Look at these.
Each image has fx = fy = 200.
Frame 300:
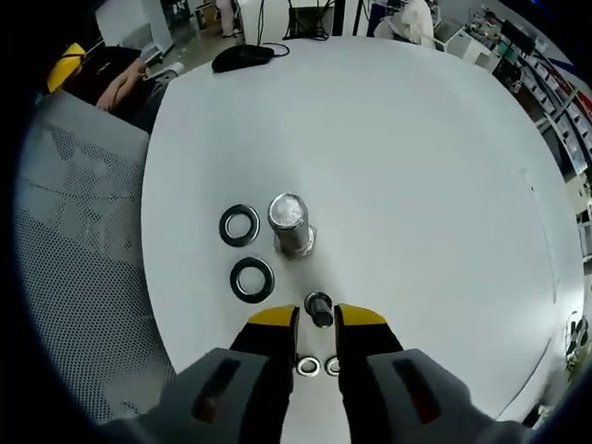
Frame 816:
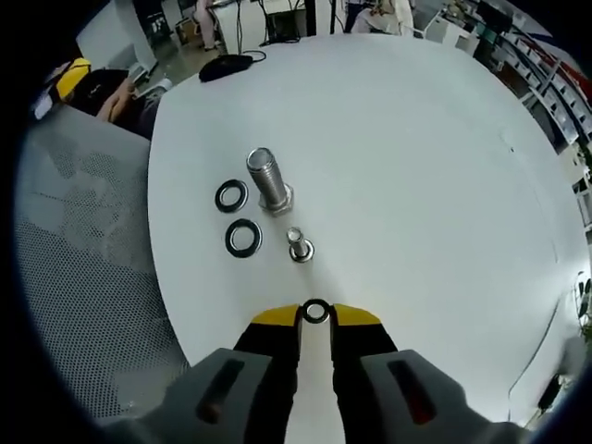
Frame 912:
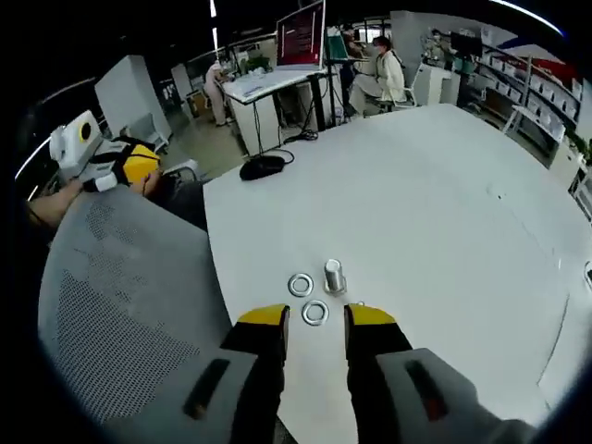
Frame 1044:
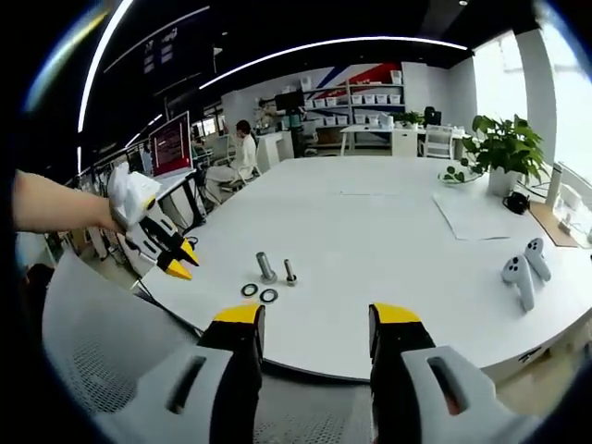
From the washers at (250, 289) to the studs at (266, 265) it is 65 millimeters.
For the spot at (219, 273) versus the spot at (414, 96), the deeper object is the spot at (414, 96).
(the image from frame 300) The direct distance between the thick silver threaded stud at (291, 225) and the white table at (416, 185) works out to 144 millimeters.
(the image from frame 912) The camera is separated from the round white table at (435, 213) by 305 millimeters.
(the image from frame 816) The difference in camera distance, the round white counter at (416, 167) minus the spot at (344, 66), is -75 millimeters.
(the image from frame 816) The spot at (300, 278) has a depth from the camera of 157 millimeters.
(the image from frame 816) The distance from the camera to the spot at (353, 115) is 215 millimeters.
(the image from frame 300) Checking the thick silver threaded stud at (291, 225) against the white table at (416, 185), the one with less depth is the thick silver threaded stud.
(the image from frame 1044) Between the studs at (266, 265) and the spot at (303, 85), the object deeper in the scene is the spot at (303, 85).
